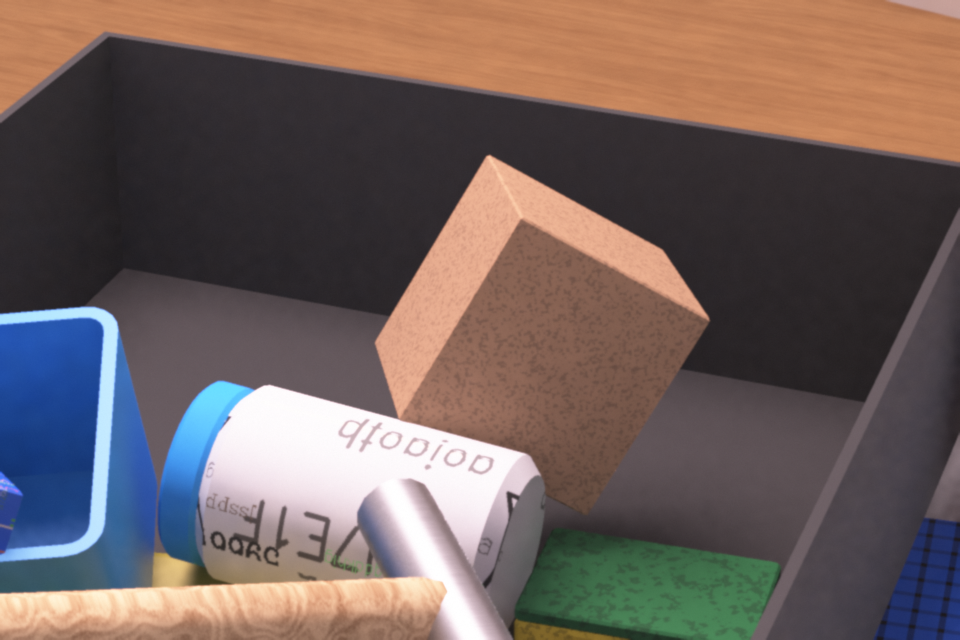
**How far from the camera would you say the jar at (310,480) is?**
3 ft

**I want to know how far the box at (539,332) is from the camera.**
3 ft

**what depth is pixel (232,77) at**
4 ft

**depth check: pixel (580,459) beyond pixel (438,224)? Write 1 for yes and 0 for no.**
0

**Distance of pixel (258,156) from the lens?**
4 ft

**how far between the jar at (310,480) and pixel (232,77)**
1 ft

**Where along the depth axis is pixel (241,119), counting from the camera?**
4 ft

